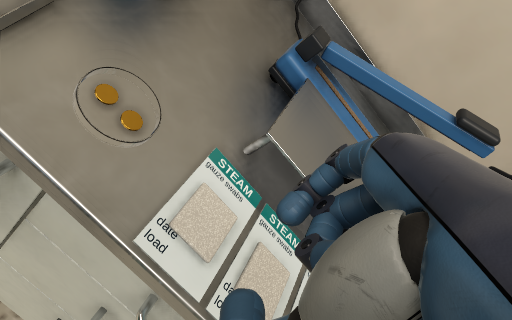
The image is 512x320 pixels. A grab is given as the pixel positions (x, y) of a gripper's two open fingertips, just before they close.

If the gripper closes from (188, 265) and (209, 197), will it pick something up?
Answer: No

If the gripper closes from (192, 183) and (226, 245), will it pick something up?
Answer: No

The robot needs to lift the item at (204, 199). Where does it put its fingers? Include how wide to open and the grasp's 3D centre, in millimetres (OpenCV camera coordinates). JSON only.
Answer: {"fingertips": [[182, 193], [232, 238]], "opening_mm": 78, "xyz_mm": [-54, 64, 389]}

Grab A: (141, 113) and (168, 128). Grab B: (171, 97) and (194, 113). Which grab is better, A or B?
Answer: A

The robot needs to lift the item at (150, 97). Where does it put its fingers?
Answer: [[141, 125], [161, 140]]

